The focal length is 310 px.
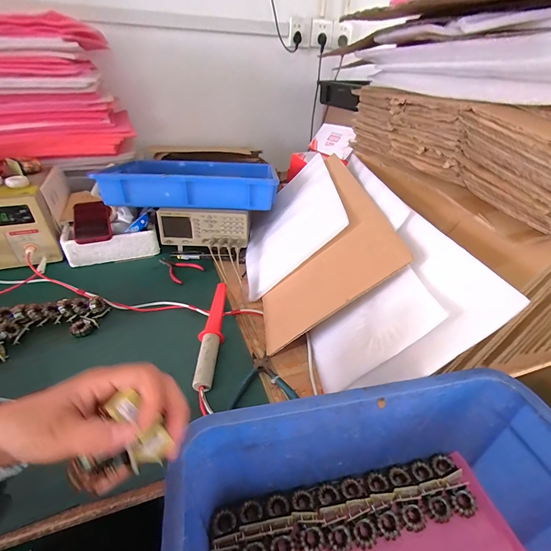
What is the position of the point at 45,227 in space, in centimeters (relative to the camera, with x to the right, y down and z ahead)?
(-50.8, -10.5, 68.3)

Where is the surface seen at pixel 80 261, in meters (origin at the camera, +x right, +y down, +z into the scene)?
(-0.459, -0.032, 0.725)

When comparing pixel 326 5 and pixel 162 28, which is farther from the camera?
pixel 326 5

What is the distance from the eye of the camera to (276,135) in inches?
62.70

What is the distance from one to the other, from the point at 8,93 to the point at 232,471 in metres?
0.860

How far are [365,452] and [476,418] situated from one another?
159mm

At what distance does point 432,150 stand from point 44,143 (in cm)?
87.4

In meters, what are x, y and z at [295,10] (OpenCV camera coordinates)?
(0.064, -0.865, 1.044)

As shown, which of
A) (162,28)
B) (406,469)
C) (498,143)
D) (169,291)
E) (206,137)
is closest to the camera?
(498,143)

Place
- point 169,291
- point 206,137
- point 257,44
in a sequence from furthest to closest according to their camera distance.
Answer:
point 206,137
point 257,44
point 169,291

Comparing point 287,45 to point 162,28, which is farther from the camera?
point 287,45

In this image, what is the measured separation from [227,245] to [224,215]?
0.070m

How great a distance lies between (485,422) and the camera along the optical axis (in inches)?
15.86

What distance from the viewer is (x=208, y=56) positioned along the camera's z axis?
3.203ft

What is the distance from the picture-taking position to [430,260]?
437 millimetres

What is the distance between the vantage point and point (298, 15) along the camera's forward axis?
1051mm

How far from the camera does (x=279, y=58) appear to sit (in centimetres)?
115.8

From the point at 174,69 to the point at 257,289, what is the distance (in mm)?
738

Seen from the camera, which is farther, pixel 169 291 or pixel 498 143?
pixel 169 291

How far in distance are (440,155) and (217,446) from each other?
504mm

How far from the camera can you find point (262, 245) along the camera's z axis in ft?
2.478

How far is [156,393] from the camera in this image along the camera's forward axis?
22.8 centimetres

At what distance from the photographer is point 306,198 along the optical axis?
726mm
